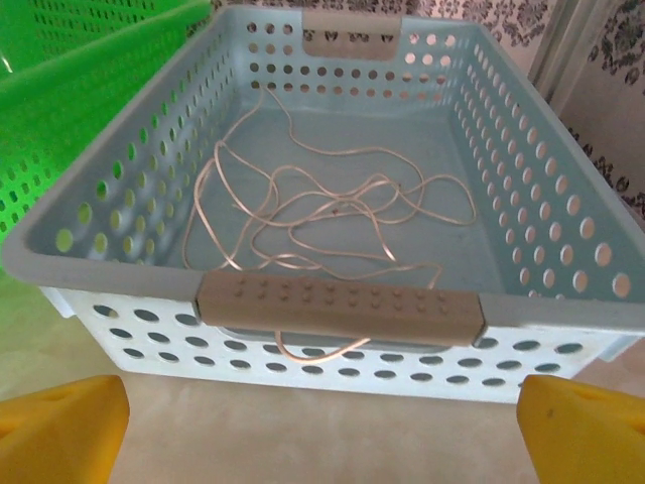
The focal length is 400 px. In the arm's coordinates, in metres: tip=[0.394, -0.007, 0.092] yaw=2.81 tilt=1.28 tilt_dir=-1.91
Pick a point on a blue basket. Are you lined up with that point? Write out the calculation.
Blue basket: pixel (342, 304)
Going straight down, the gripper lands: below the image
Gap right in the image: about 0.005 m
Gap up in the image: about 0.023 m
Image right, in the arm's axes = (cos(yaw), sin(yaw)) = (cos(2.81), sin(2.81)) = (-0.946, 0.326)
Image up, in the arm's axes = (-sin(yaw), cos(yaw)) = (-0.326, -0.946)
Move = gap right * image right + gap up * image up = 0.005 * (-0.946, 0.326) + 0.023 * (-0.326, -0.946) = (-0.012, -0.020) m
Target = tip + move = (0.394, -0.007) + (-0.012, -0.020) = (0.382, -0.027) m
Distance to move = sqrt((-0.012)^2 + (-0.020)^2) = 0.023 m
Lined up (within 0.02 m)? 0.023 >= 0.02, so no
